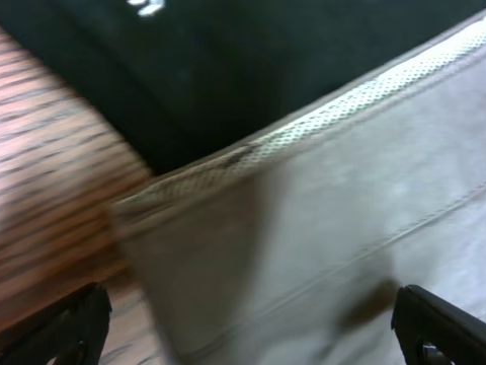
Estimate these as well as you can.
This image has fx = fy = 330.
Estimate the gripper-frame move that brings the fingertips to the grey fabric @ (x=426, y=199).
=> Right: 0.053 m, then up: 0.025 m, then forward: 0.017 m
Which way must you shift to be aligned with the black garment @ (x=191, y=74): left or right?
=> Left
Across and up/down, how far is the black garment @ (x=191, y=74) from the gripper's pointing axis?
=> Left: 0.018 m, then up: 0.059 m
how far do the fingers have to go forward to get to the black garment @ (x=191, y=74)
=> Roughly 0.029 m
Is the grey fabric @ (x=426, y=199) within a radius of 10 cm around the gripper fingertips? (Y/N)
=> Y
